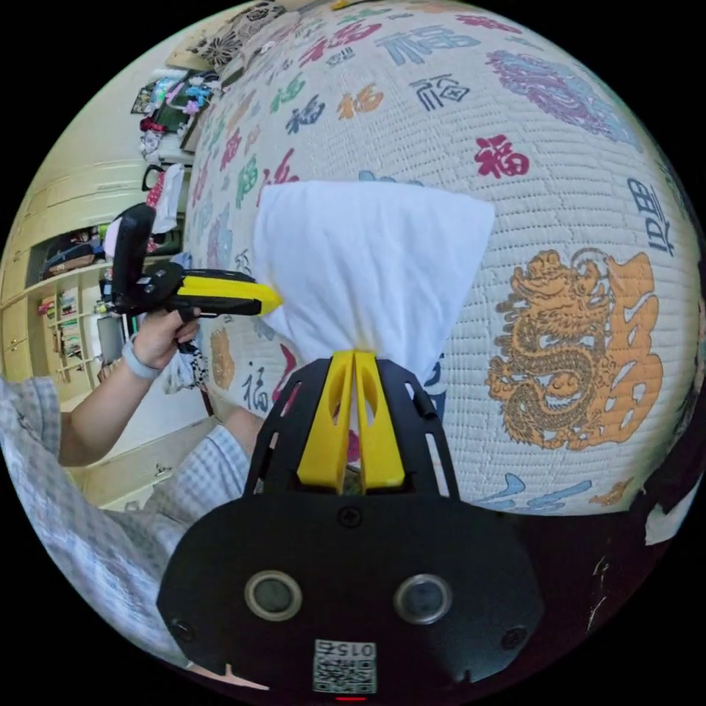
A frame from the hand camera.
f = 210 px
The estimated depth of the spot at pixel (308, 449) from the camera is 6.7cm.
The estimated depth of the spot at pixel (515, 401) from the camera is 12.4cm.
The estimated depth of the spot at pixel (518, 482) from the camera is 12.7cm.
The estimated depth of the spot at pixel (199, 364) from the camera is 56.0cm.
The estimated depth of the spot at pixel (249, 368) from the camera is 34.7cm.
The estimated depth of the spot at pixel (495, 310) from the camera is 12.3cm.
